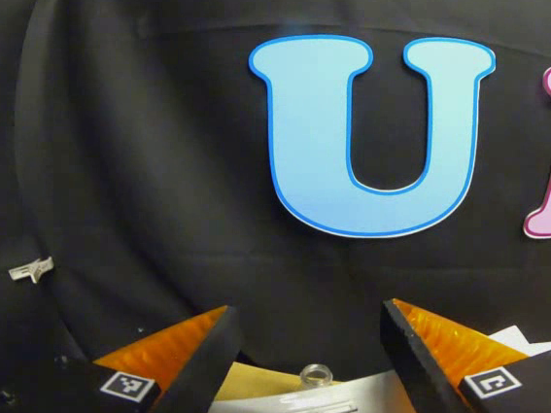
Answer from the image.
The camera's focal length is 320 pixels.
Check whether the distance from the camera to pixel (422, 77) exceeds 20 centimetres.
Yep.
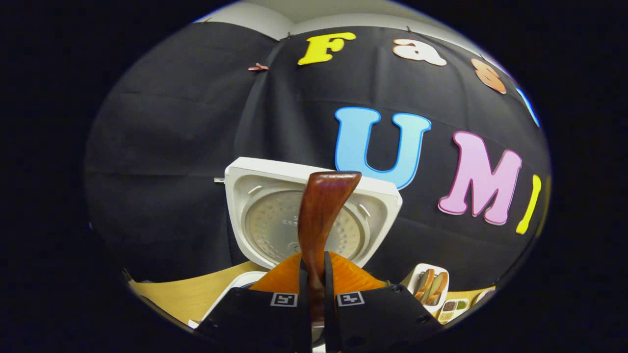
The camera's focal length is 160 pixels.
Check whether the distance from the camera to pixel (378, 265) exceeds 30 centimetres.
Yep.
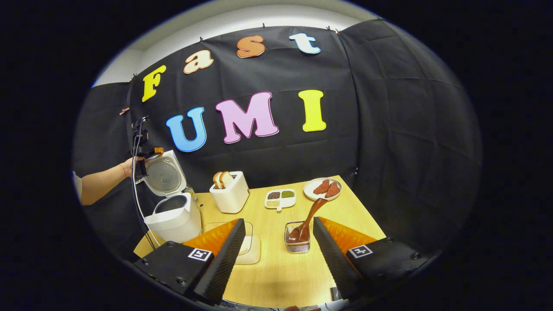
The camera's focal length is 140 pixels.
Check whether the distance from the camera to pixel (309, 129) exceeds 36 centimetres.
Yep.
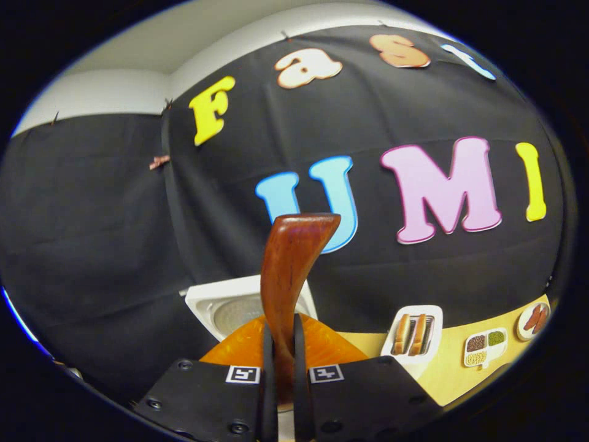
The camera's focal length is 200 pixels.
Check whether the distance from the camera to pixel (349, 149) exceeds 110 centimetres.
Nope.
